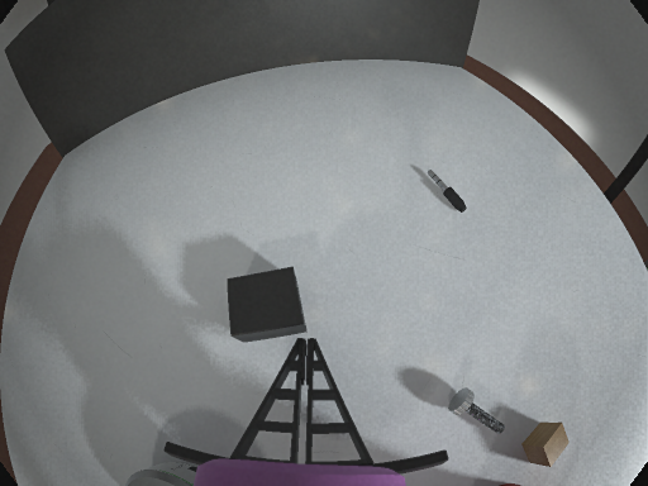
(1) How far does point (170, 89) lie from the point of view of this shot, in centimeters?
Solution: Its depth is about 37.5 cm.
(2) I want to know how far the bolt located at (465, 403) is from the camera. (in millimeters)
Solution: The depth is 109 mm.
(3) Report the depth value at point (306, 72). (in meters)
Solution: Maybe 0.402 m.
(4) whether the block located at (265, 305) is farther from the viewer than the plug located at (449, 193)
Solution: No.
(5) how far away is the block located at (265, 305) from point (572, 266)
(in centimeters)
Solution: My estimate is 32.4 cm.
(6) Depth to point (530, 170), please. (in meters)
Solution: Roughly 0.257 m.
